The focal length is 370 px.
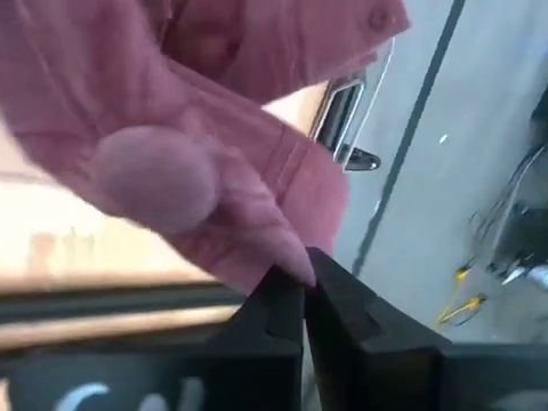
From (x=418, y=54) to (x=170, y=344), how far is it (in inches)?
65.21

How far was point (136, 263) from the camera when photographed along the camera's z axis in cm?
33.2

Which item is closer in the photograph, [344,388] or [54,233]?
[344,388]

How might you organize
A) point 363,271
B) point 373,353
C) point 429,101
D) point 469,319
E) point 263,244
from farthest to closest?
point 469,319
point 363,271
point 429,101
point 263,244
point 373,353

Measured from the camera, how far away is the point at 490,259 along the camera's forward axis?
111.44 inches

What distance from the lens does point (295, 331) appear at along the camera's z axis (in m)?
0.06

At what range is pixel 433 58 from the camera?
5.521 ft

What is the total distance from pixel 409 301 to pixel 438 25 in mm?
1720

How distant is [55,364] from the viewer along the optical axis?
0.114ft

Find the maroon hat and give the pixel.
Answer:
(182, 150)

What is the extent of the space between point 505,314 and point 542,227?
2.607ft

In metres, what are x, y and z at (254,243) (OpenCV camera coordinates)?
(-0.005, 0.010, 0.094)

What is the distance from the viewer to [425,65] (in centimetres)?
167.3

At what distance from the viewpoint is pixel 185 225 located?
9.3 centimetres

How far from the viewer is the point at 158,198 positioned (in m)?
0.09

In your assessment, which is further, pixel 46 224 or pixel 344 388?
pixel 46 224

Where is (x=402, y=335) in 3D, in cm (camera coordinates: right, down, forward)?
(2.0, 2.1, 5.9)

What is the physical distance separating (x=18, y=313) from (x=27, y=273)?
0.03 metres
